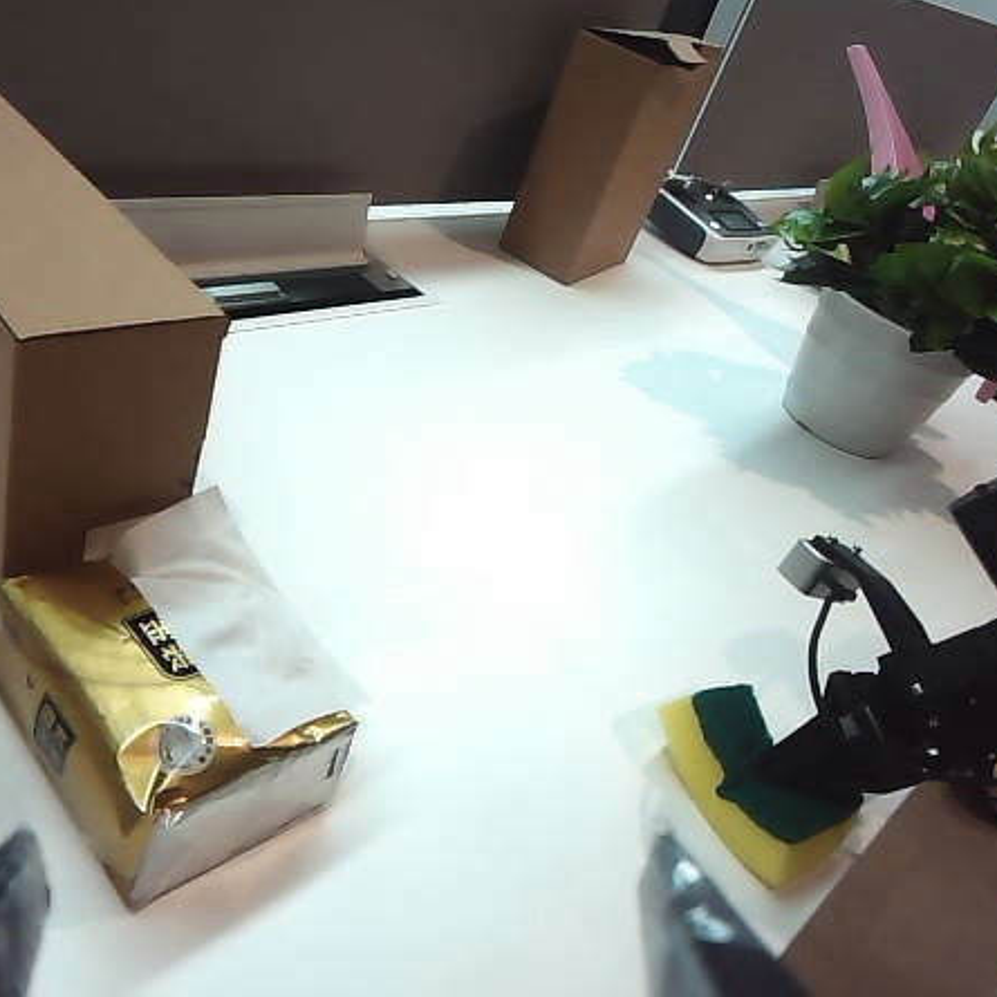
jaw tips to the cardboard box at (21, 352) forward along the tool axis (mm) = 283
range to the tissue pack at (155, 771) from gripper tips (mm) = 310
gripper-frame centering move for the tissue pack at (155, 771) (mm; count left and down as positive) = 99, 205
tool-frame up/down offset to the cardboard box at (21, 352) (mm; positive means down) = 68
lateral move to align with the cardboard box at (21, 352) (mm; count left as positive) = 148
